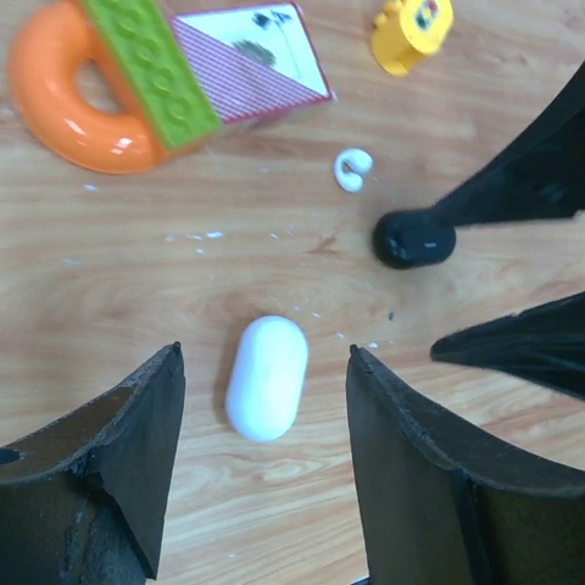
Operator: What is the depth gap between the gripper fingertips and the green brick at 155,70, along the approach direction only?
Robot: That'd be 6.7 in.
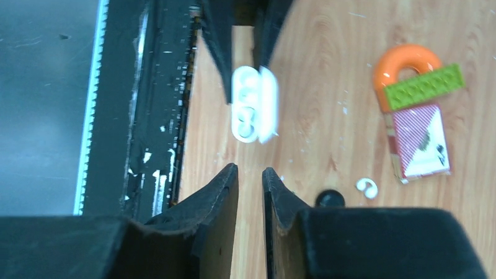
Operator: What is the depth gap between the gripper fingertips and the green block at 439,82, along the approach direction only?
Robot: That'd be 7.4 in.
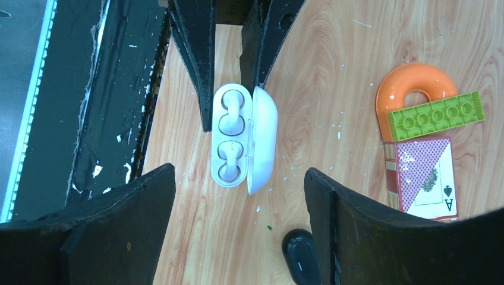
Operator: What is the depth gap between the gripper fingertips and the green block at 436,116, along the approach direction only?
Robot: That'd be 4.4 in.
